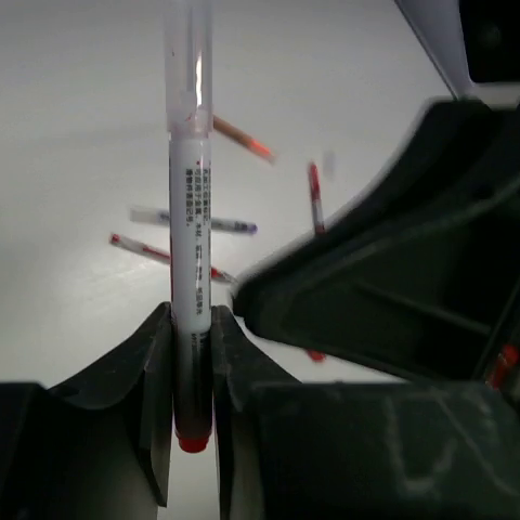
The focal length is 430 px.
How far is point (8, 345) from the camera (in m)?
0.364
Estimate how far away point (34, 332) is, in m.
0.375
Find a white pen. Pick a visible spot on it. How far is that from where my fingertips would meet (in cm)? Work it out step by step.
Where the fingertips would meet: at (194, 312), depth ≈ 14.9 cm
White pen: at (190, 195), depth ≈ 10.8 cm
Ahead = object depth - fingertip depth = 10.8 - 14.9 = -4.1 cm
Right of the fingertips ≈ 0.1 cm
Down from the fingertips ≈ -3.4 cm
Total distance = √(ahead² + right² + down²) = √((-4.1)² + 0.1² + (-3.4)²) = 5.3 cm
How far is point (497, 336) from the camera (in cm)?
13.7
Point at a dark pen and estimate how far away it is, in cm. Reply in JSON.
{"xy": [230, 226], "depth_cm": 48.1}
